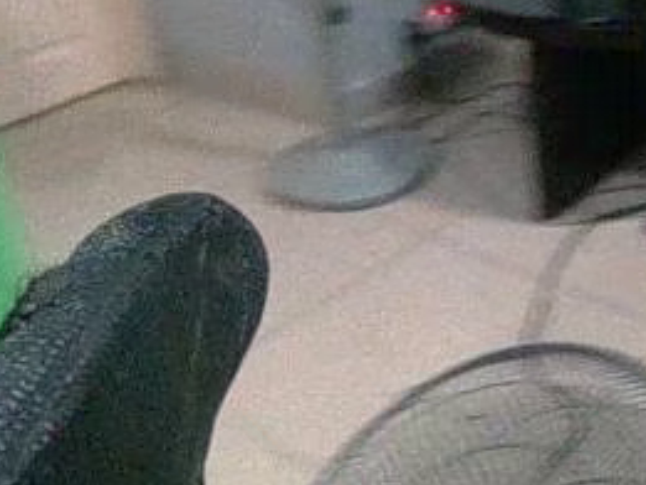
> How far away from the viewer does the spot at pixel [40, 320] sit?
7.4 cm.
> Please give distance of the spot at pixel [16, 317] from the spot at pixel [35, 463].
Around 1.5 cm, point to point.
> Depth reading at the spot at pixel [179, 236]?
The depth is 8.4 cm.
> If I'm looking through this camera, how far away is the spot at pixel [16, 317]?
Roughly 7.6 cm.
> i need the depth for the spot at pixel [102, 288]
About 7.6 cm.
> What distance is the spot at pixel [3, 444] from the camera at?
It's 6.4 cm away.
